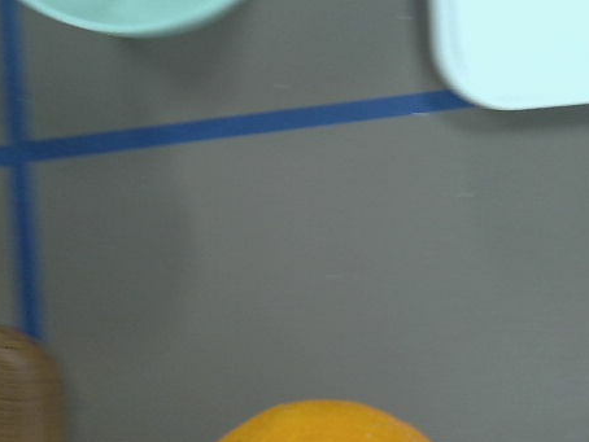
> From this vantage point, how far off is pixel (x=190, y=298)?
11.3 inches.
> From this vantage point, how far off is pixel (x=461, y=157)?
11.5 inches.
> Tell me the distance from the viewpoint to pixel (x=519, y=371).
11.6 inches.
> does pixel (x=1, y=166) exceed 6 inches in distance from the camera
(yes/no)
Yes.
> what is distance of pixel (x=122, y=81) to the camera
11.1 inches.
> how far apart pixel (x=349, y=118) and pixel (x=461, y=157)
2.3 inches.
